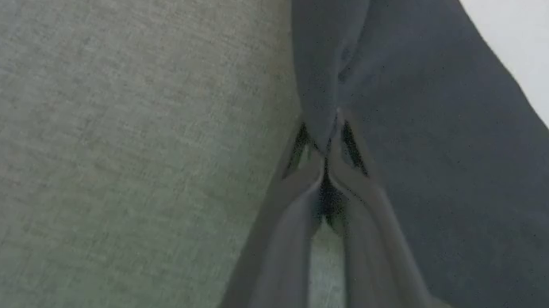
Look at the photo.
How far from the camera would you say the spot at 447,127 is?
169 mm

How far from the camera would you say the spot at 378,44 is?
162 mm

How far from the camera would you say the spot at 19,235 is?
119 mm

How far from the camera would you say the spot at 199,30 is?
144 mm

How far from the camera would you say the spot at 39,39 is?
130 mm

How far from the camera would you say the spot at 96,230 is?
124 mm

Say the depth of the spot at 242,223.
135 mm

